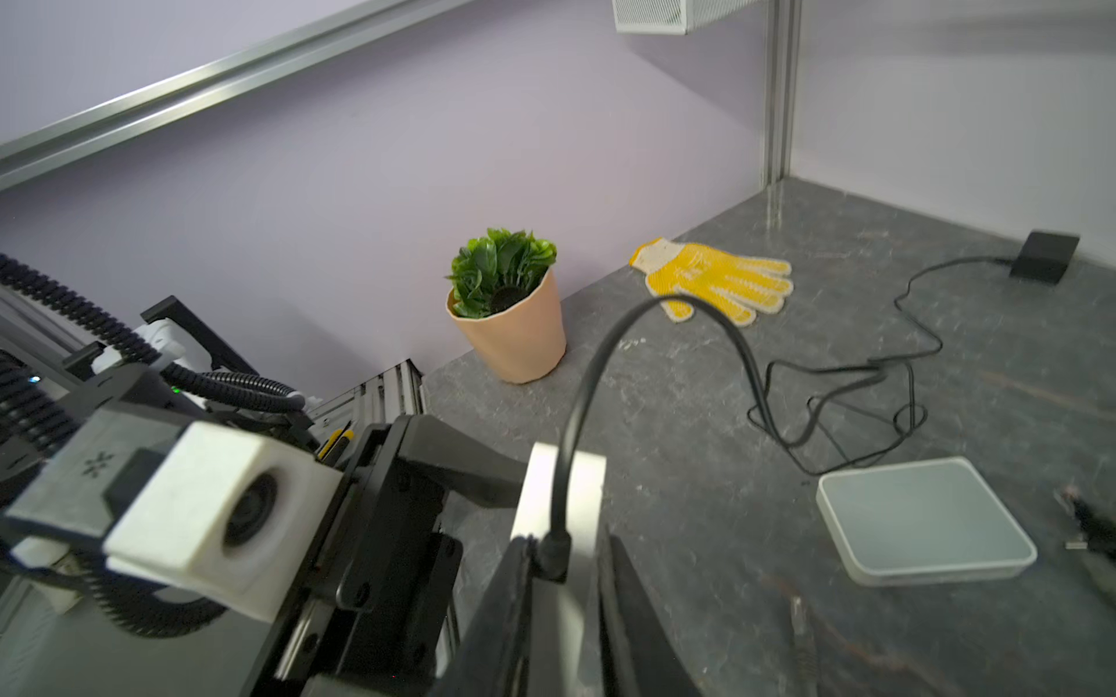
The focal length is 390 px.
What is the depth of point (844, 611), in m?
0.270
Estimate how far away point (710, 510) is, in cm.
34.2
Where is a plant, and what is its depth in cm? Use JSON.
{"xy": [501, 262], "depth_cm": 45.2}
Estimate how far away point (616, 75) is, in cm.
54.6
